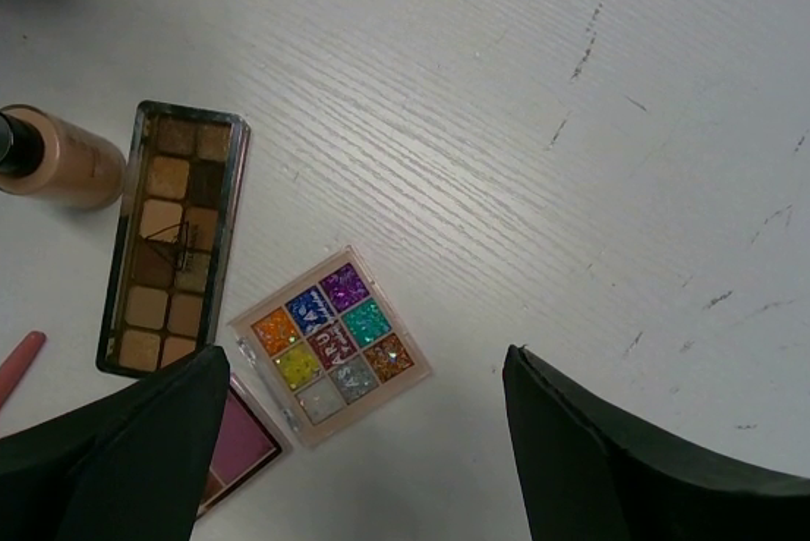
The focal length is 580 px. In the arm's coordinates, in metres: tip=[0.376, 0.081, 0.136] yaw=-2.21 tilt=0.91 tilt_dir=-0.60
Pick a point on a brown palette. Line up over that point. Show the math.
Brown palette: at (188, 150)
Where the gripper would land: (387, 338)
Gap right in the image: about -0.094 m
Gap up in the image: about 0.087 m
Image right, in the arm's axes = (cos(yaw), sin(yaw)) = (cos(-2.21), sin(-2.21)) = (-0.597, -0.803)
Image up, in the arm's axes = (-sin(yaw), cos(yaw)) = (0.803, -0.597)
Move = gap right * image right + gap up * image up = -0.094 * (-0.597, -0.803) + 0.087 * (0.803, -0.597) = (0.126, 0.024) m
New position = tip + move = (0.376, 0.081) + (0.126, 0.024) = (0.502, 0.105) m
Distance to move = sqrt(0.126^2 + 0.024^2) = 0.128 m
Lined up to begin with (within 0.02 m)? 0.128 >= 0.02, so no
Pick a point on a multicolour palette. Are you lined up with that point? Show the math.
Multicolour palette: at (327, 340)
Where the gripper would land: (387, 338)
Gap right in the image: about -0.027 m
Gap up in the image: about -0.002 m
Image right, in the arm's axes = (cos(yaw), sin(yaw)) = (cos(-2.21), sin(-2.21)) = (-0.597, -0.803)
Image up, in the arm's axes = (-sin(yaw), cos(yaw)) = (0.803, -0.597)
Move = gap right * image right + gap up * image up = -0.027 * (-0.597, -0.803) + (-0.002) * (0.803, -0.597) = (0.015, 0.023) m
New position = tip + move = (0.376, 0.081) + (0.015, 0.023) = (0.391, 0.104) m
Distance to move = sqrt(0.015^2 + 0.023^2) = 0.027 m
Lined up (within 0.02 m)? 0.027 >= 0.02, so no
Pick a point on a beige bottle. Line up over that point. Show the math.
Beige bottle: at (31, 153)
Where the gripper would land: (387, 338)
Gap right in the image: about -0.135 m
Gap up in the image: about 0.073 m
Image right, in the arm's axes = (cos(yaw), sin(yaw)) = (cos(-2.21), sin(-2.21)) = (-0.597, -0.803)
Image up, in the arm's axes = (-sin(yaw), cos(yaw)) = (0.803, -0.597)
Move = gap right * image right + gap up * image up = -0.135 * (-0.597, -0.803) + 0.073 * (0.803, -0.597) = (0.139, 0.065) m
New position = tip + move = (0.376, 0.081) + (0.139, 0.065) = (0.515, 0.146) m
Distance to move = sqrt(0.139^2 + 0.065^2) = 0.153 m
Lined up to begin with (within 0.02 m)? 0.153 >= 0.02, so no
